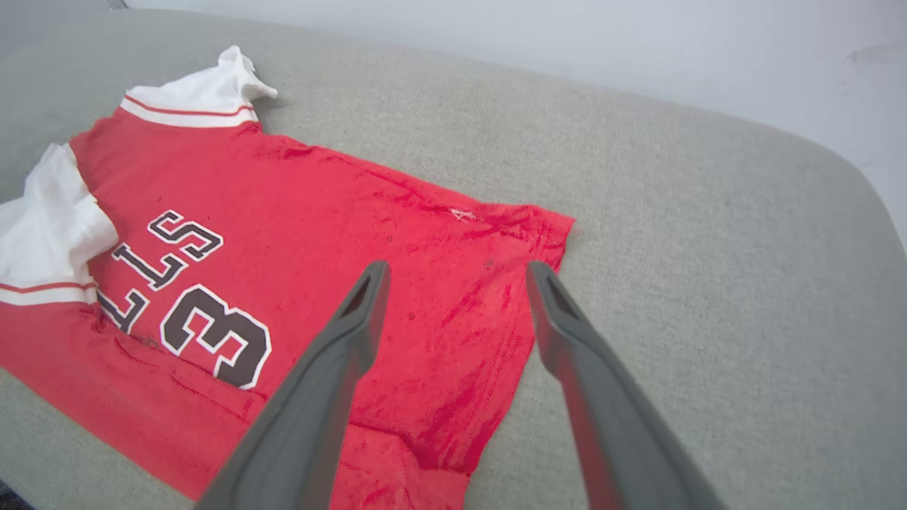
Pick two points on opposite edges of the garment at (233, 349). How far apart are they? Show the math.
Actual span ≈ 24.4 cm
Edge pixels: (166, 481), (335, 152)
Span in pixels = sqrt((335 - 166)^2 + (481 - 152)^2) = 370 px
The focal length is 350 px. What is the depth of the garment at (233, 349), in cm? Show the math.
Distance from the camera = focal length * actual span / span in pixels = 350 * 24.4 / 370 = 23.1 cm
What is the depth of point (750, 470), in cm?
17.9
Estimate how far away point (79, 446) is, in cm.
19.5
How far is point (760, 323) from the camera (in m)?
0.220
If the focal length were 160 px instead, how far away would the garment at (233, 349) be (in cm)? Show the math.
Distance from the camera = focal length * actual span / span in pixels = 160 * 24.4 / 370 = 10.6 cm
